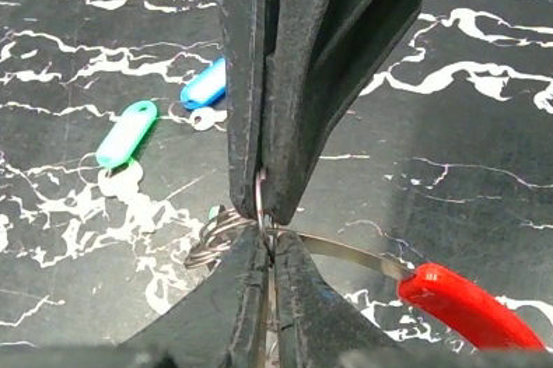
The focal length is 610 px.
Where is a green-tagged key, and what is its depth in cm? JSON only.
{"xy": [140, 114], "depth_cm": 35.4}
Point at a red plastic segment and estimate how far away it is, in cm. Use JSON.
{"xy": [437, 288], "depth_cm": 14.7}
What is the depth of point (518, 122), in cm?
30.1
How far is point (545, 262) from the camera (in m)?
0.261
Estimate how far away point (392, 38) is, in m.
0.165
